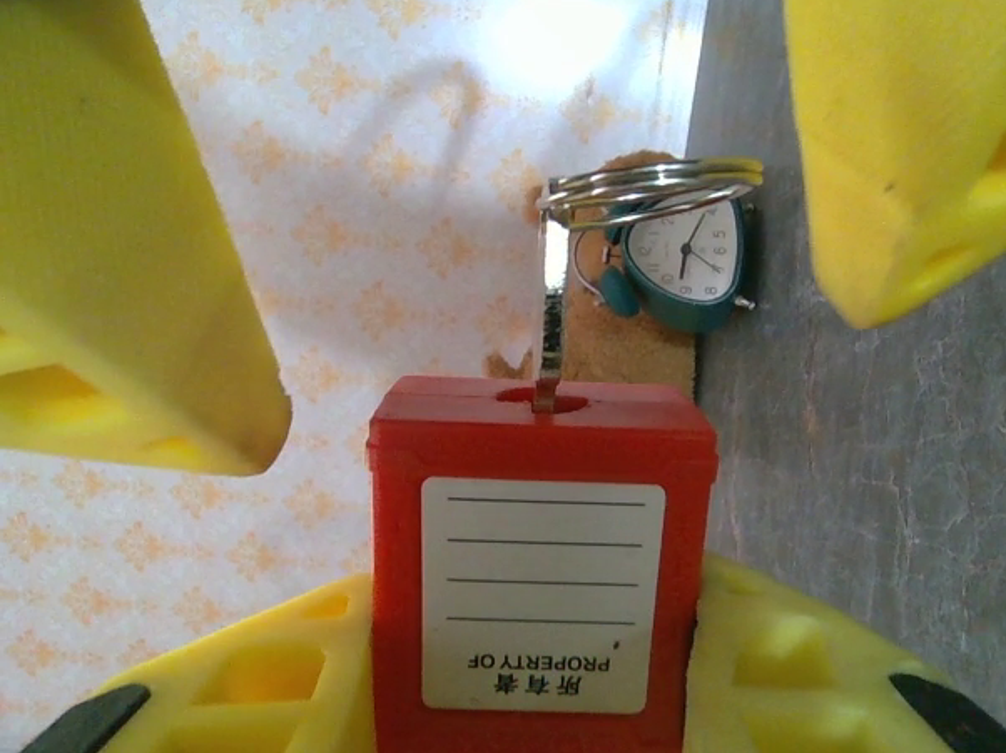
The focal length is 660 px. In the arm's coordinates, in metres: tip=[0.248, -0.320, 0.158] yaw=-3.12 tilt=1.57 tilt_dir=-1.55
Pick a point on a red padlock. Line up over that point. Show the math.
Red padlock: pixel (540, 573)
Spot straight below the gripper: right of the image
Offset right in the image ≈ 0.019 m (measured in the arm's xy plane; from this camera angle, the point appears left of the landing spot)
Offset up in the image ≈ -0.014 m
Image right, in the arm's axes = (cos(yaw), sin(yaw)) = (cos(-3.12), sin(-3.12)) = (-1.000, -0.022)
Image up, in the arm's axes = (-sin(yaw), cos(yaw)) = (0.022, -1.000)
Move = offset right · image right + offset up · image up = 0.019 · (-1.000, -0.022) + (-0.014) · (0.022, -1.000) = (-0.019, 0.014) m
New position = tip + move = (0.248, -0.320) + (-0.019, 0.014) = (0.229, -0.306) m
Distance to move = √((-0.019)² + 0.014²) = 0.024 m
Lined up to begin with (within 0.02 m)? 0.024 ≥ 0.02, so no
